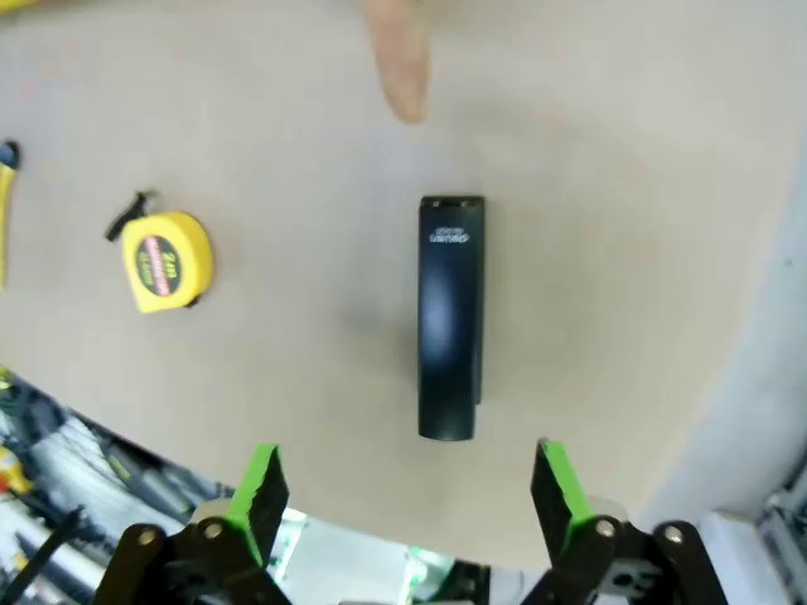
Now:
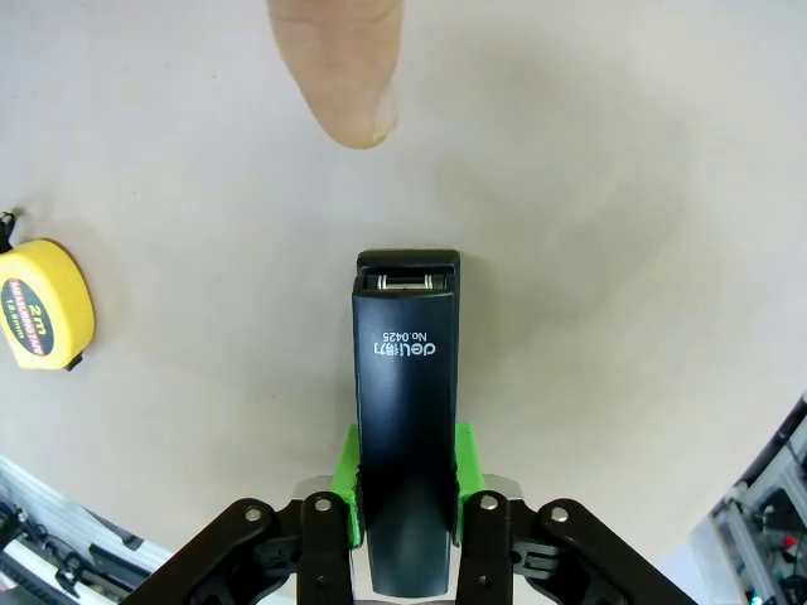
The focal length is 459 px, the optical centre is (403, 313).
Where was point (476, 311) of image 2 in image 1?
[494, 237]
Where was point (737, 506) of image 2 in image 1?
[778, 512]
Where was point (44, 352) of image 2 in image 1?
[170, 292]
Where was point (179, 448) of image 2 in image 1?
[272, 375]
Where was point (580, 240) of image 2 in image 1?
[557, 183]
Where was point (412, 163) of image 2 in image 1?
[446, 141]
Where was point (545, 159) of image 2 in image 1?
[527, 133]
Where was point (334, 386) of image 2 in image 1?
[399, 302]
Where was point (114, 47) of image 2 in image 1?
[241, 73]
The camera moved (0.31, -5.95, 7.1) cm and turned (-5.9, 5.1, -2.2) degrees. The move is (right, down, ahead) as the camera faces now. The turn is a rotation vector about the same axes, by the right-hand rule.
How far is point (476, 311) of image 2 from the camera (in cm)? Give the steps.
Match in image 1: (494, 237)
Lens distortion: small
Without the rotation = (494, 237) rotated by (5.9, -5.1, 2.2) degrees = (457, 192)
Parallax in y = 192 - 311 = -119 px
Pixels from centre = 192 - 313 = -121 px
Depth = (focal length · move down - pixels from centre · move ahead) / parallax = (459 · (-5.95) - (-121) · 7.1) / (-119) = (-2731.05 - (-859.1)) / (-119) = -1871.95 / (-119) = 15.7 cm
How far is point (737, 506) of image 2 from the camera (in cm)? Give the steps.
Match in image 1: (778, 512)
Lens distortion: too large to triangulate
Depth by eye ≈ 125.0 cm
